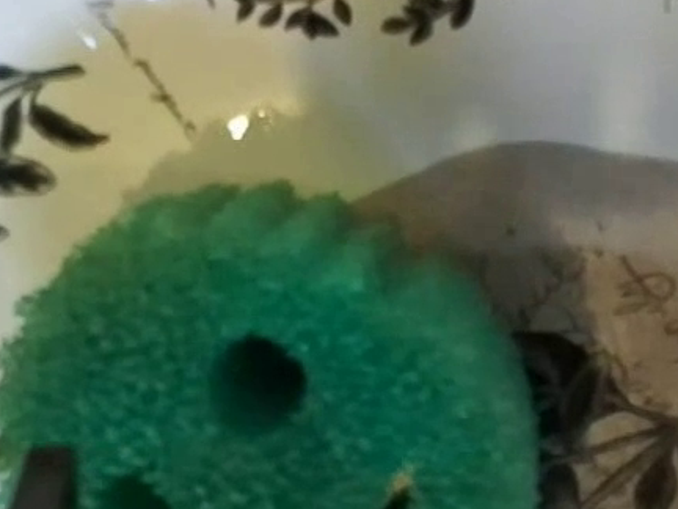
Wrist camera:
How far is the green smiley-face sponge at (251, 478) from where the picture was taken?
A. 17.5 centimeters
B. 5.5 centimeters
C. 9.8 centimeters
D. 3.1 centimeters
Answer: A
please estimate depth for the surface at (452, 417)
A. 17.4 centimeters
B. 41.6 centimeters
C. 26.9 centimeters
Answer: A
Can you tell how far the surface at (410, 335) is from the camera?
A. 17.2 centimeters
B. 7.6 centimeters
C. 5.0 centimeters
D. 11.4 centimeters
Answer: A
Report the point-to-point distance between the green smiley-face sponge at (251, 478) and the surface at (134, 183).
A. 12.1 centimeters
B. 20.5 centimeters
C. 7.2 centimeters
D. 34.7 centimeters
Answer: C
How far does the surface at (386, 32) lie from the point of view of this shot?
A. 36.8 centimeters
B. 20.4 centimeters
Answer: B
